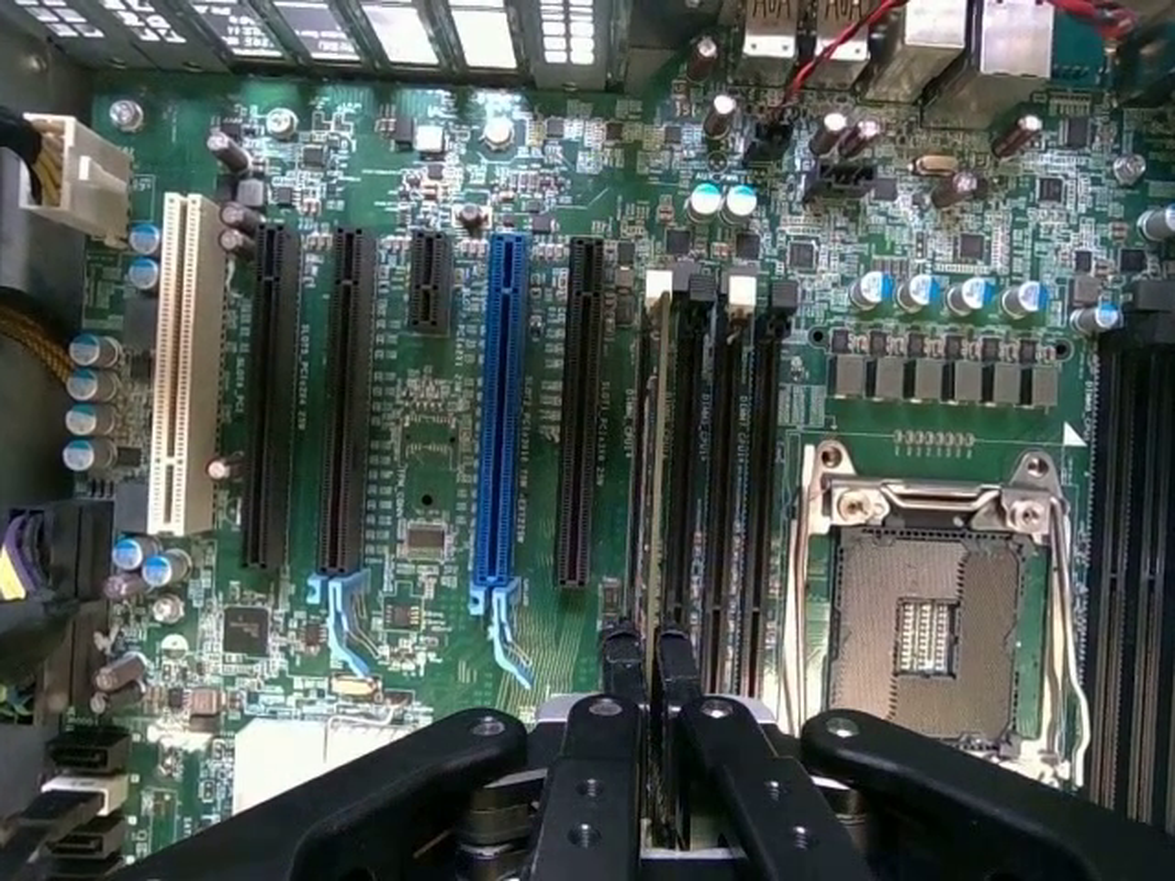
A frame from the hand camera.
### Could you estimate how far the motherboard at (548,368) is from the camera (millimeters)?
193

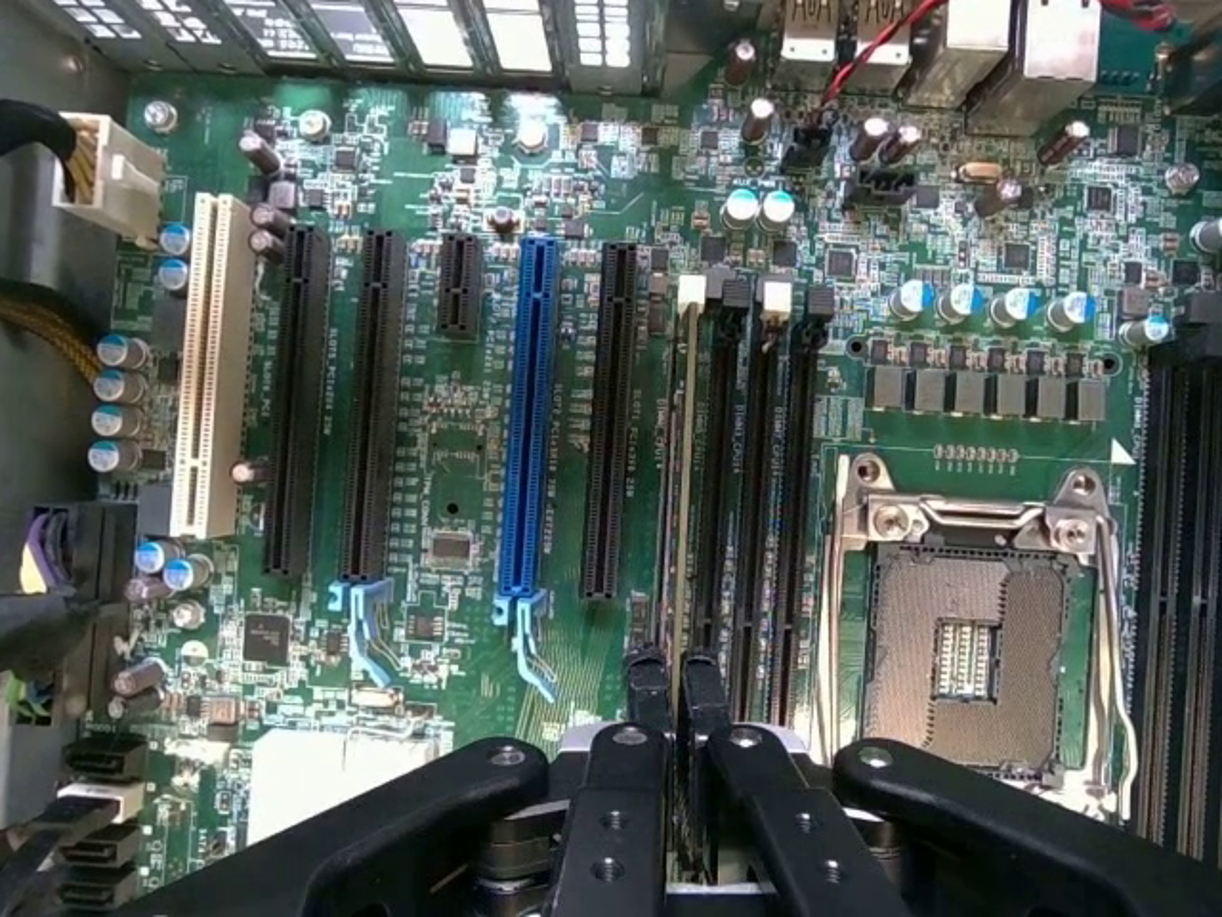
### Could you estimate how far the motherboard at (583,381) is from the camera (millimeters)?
197

